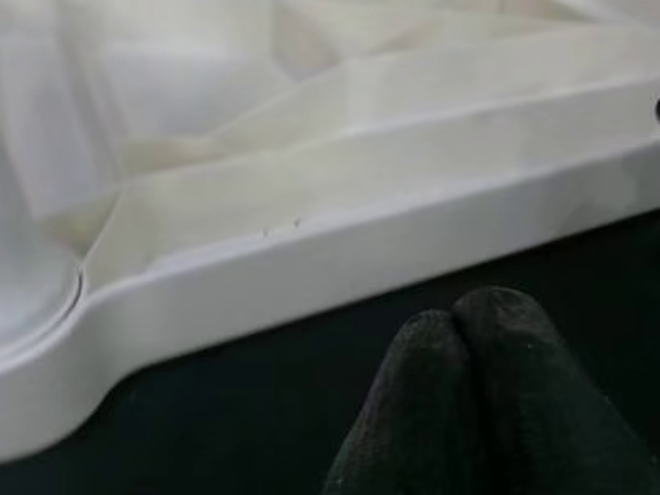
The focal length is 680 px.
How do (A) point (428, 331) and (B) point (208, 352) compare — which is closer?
(A) point (428, 331)

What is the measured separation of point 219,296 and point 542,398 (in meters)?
0.167

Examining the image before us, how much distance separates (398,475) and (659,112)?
235 mm

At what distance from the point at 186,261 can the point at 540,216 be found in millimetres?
132

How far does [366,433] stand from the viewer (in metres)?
0.072

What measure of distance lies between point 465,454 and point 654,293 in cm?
20.4

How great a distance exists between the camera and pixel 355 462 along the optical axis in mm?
69

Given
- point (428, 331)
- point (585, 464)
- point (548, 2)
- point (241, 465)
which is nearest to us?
point (585, 464)

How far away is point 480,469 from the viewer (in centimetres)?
6.6

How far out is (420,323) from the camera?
3.53 inches

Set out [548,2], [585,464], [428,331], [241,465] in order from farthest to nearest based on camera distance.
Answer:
[548,2], [241,465], [428,331], [585,464]

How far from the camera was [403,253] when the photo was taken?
242 mm

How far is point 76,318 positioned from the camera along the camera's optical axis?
0.194 m

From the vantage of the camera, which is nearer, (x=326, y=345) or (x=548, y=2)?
(x=326, y=345)

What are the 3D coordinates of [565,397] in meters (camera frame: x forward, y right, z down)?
(0.066, 0.023, 0.015)

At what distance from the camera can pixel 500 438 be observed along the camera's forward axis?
0.217 ft

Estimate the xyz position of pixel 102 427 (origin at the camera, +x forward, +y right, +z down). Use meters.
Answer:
(0.208, -0.066, 0.053)

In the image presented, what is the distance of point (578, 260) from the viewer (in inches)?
10.03

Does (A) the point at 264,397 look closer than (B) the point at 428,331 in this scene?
No

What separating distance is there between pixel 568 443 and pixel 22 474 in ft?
0.573

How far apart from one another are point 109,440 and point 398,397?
154mm

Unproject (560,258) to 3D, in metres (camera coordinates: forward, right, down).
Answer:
(0.256, 0.089, 0.004)

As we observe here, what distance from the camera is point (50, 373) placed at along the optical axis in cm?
19.1
